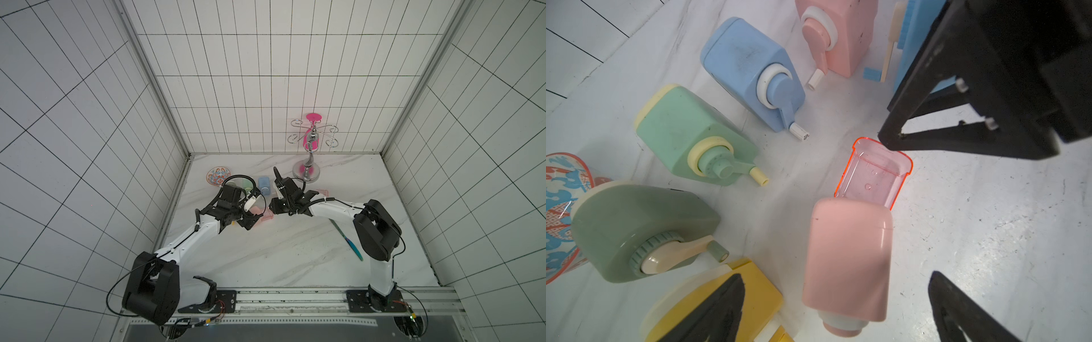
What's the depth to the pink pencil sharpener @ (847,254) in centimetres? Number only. 11.1
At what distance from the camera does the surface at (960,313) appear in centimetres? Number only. 7.0
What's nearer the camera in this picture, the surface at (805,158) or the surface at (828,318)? surface at (828,318)
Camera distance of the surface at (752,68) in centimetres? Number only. 14.5
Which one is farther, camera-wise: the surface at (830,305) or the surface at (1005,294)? surface at (1005,294)
